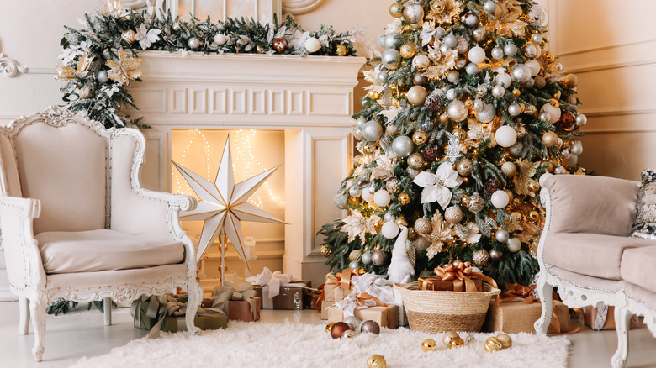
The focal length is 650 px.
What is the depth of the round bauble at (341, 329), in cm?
294.1
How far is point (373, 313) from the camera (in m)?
3.236
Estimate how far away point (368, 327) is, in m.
2.998
